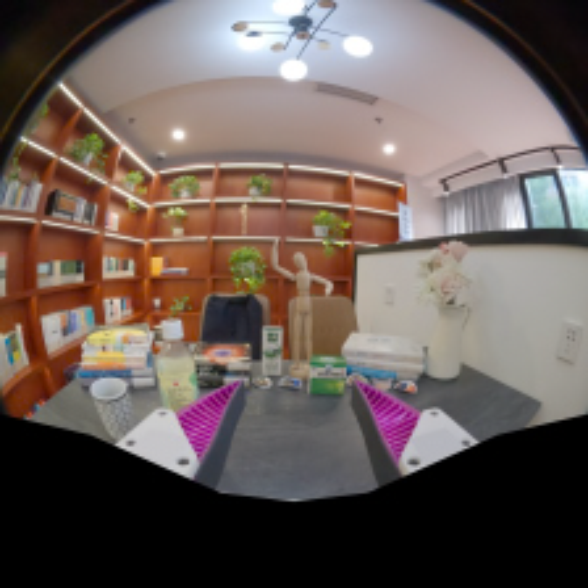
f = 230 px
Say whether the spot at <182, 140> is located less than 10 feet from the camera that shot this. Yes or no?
Yes

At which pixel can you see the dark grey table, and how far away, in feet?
<290, 452>, 1.0 feet

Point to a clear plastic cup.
Not found

